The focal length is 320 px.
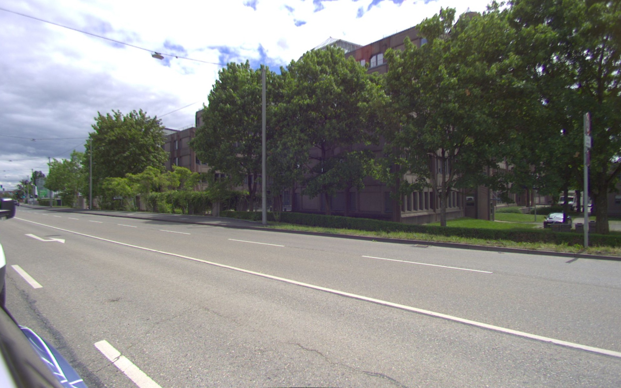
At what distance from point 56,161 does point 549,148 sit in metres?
70.2

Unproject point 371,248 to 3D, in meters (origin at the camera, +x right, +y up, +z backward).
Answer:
(2.04, -1.68, -9.98)

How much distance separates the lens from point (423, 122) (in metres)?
16.6

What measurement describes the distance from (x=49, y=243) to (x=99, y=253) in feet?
12.6

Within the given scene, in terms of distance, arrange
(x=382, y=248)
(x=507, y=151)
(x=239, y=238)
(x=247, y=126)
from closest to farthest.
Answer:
(x=382, y=248), (x=239, y=238), (x=507, y=151), (x=247, y=126)

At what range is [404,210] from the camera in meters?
28.2

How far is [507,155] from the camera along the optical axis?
47.3 feet

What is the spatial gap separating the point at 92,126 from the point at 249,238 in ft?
156

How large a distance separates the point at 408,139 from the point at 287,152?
6.87 meters

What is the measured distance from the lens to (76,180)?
6011 cm

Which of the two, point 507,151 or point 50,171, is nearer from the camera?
point 507,151

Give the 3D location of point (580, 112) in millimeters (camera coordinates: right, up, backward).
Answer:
(12442, 3534, -14610)

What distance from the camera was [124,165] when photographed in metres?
45.9

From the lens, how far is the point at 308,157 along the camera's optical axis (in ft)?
61.9

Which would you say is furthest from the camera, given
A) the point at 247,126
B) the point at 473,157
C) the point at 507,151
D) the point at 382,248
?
the point at 247,126

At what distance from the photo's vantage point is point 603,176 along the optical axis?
17273 millimetres

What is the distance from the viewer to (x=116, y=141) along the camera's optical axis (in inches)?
1744

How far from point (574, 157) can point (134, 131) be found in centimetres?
4976

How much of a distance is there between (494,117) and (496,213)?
3308 centimetres

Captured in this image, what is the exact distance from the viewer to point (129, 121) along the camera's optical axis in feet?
152

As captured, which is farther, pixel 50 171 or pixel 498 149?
pixel 50 171

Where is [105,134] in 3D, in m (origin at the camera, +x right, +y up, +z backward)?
(-28.10, 7.93, -45.37)

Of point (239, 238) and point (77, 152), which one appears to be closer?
point (239, 238)
